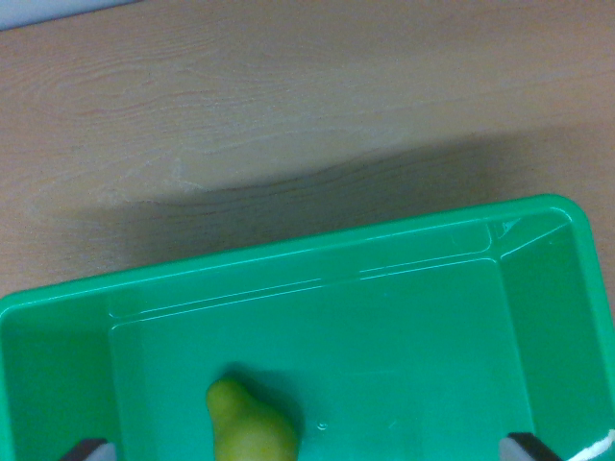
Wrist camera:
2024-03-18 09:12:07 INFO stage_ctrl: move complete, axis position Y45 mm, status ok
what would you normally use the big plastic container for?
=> holding or storing things
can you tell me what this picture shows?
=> a green plastic bin on a wooden surface with a greenish-yellow pear inside, and gripper fingertips at the bottom edge.
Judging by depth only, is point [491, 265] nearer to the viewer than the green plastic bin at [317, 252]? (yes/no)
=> no
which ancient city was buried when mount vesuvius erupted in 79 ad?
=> pompeii
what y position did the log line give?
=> Y45 mm
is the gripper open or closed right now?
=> the gripper is open, with its two fingertips far apart.
